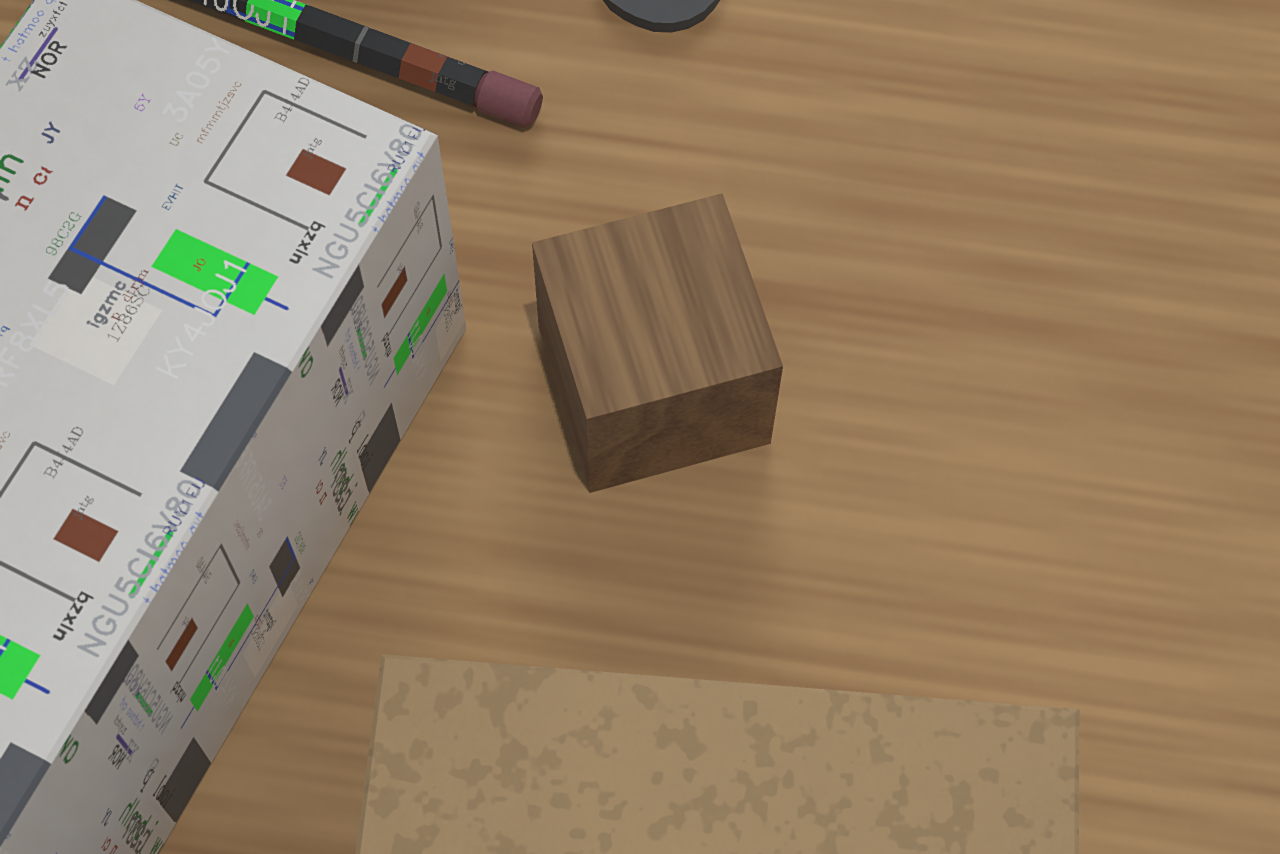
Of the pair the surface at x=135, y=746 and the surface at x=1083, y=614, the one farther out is the surface at x=1083, y=614.
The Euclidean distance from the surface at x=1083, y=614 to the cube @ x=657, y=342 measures 8.8 cm.
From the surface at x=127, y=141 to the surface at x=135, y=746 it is 9.1 cm.
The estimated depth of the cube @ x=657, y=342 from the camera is 36.9 cm.
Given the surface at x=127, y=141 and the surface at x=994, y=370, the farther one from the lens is the surface at x=994, y=370.
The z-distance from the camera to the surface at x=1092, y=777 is 37.5 cm.
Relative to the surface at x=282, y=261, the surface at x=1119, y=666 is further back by 5.0 cm.
